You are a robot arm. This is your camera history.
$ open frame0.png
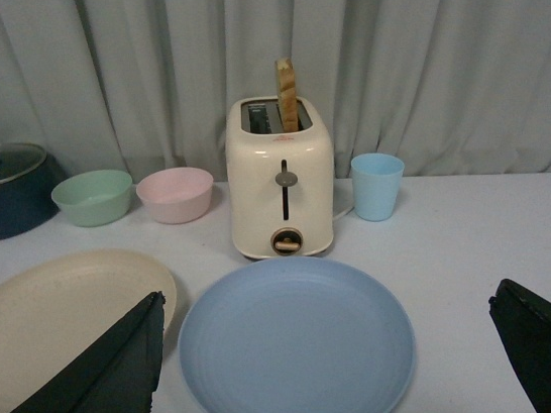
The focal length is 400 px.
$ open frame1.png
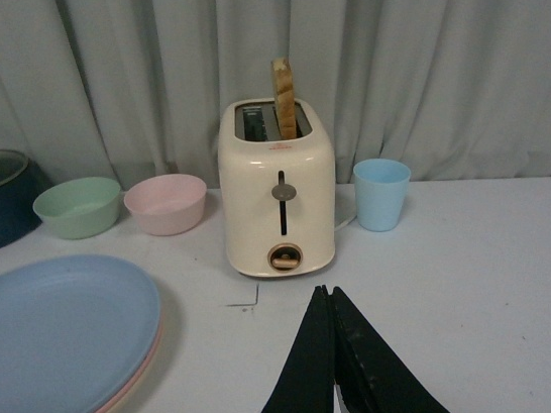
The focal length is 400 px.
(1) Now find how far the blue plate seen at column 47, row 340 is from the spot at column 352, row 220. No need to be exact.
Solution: 41 centimetres.
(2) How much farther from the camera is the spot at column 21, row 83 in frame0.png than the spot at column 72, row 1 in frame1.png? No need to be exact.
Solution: 10 centimetres.
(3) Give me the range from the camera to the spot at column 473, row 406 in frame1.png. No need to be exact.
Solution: 34 centimetres.
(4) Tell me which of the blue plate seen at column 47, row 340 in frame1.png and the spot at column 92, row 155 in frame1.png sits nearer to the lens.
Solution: The blue plate seen at column 47, row 340 in frame1.png.
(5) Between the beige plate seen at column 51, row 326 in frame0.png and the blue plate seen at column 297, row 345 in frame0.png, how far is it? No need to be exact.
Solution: 27 centimetres.
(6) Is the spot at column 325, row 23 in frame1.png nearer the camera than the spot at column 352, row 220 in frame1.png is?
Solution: Yes.
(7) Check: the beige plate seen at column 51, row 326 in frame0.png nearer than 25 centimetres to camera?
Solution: No.
